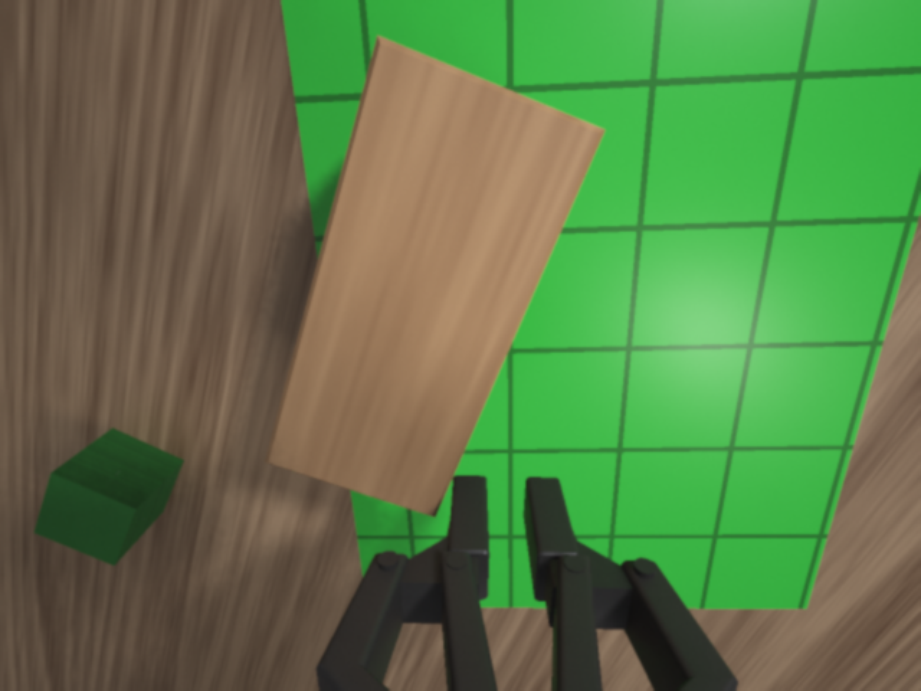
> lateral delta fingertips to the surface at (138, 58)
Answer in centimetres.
left 12.1 centimetres
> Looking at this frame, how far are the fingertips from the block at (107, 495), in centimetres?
around 15.4 centimetres
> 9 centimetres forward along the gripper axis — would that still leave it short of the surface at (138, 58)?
no
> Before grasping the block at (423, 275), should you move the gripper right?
no
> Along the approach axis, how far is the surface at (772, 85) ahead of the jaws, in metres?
around 0.061 metres
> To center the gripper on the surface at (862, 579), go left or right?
right
